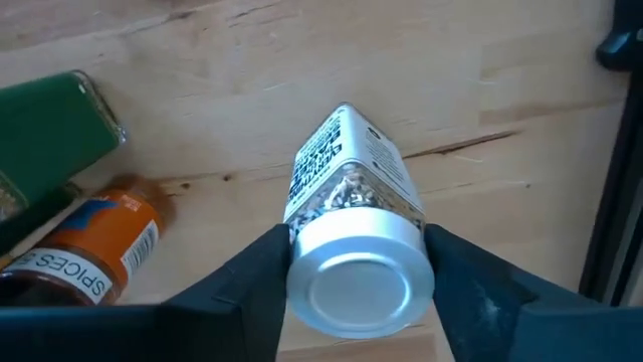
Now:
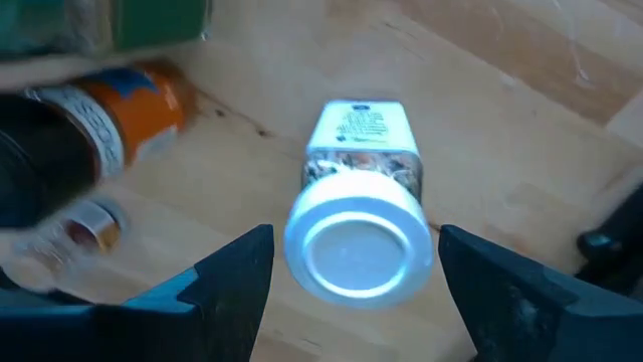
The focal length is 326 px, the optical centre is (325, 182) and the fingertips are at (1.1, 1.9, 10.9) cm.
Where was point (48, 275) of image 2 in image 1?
out of view
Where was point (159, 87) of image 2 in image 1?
[117, 201]
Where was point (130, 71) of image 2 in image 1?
[84, 206]
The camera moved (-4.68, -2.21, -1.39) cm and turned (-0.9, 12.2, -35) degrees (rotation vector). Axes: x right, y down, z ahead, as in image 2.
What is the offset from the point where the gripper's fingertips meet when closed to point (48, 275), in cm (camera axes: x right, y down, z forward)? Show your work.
Match in image 1: out of view, so can't triangulate
Depth by eye: about 19.4 cm
Right of the camera: about -16.7 cm
Down from the camera: about 5.5 cm
From the fingertips = (right, down, depth) - fingertips = (-16.7, 5.5, 19.4) - (1.1, 1.9, 10.9) = (-17.8, 3.6, 8.5) cm
Between the fingers? no
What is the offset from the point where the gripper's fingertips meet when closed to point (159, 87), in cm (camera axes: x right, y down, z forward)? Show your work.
Match in image 1: (117, 201)
Lens distortion: small
Without the rotation = (117, 201) rotated by (0.9, -12.2, 35) degrees = (41, 31)
Disparity in x = 41 - 159 = -118 px
Pixels from centre = 41 - 325 = -284 px
Depth = (focal length * move right - pixels from centre * move ahead) / disparity = (326 * (-4.68) - (-284) * (-1.39)) / (-118) = (-1525.68 - 394.76) / (-118) = -1920.44 / (-118) = 16.3 cm
Right of the camera = (x - centre x) * depth / focal length = (159 - 325) * 16.3 / 326 = -8.3 cm
Down from the camera = (y - centre y) * depth / focal length = (87 - 182) * 16.3 / 326 = -4.8 cm
From the fingertips = (right, down, depth) - fingertips = (-8.3, -4.8, 16.3) - (1.1, 1.9, 10.9) = (-9.4, -6.7, 5.4) cm
Between the fingers? no
